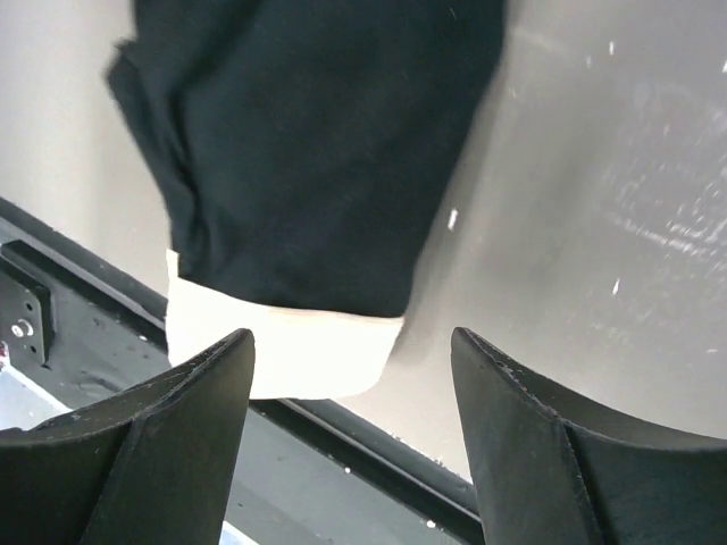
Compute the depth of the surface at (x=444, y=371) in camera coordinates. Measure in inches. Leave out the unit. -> 7.8
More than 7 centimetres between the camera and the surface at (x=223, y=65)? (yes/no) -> yes
